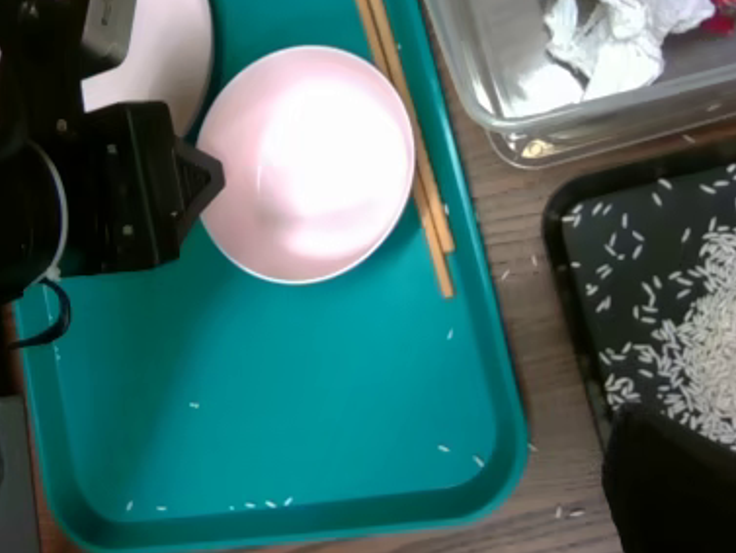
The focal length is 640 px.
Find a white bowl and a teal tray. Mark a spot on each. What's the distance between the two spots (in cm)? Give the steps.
White bowl: pixel (307, 133), depth ≈ 36.3 cm
Teal tray: pixel (340, 374), depth ≈ 35.6 cm
Offset across the image ≈ 13.7 cm
Depth offset = 36.3 - 35.6 = 0.7 cm
Distance = √(offset across the image² + depth offset²) = √(13.7² + 0.7²) = 13.7 cm
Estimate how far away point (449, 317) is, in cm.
33.7
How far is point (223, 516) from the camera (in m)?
0.375
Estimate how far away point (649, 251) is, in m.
0.305
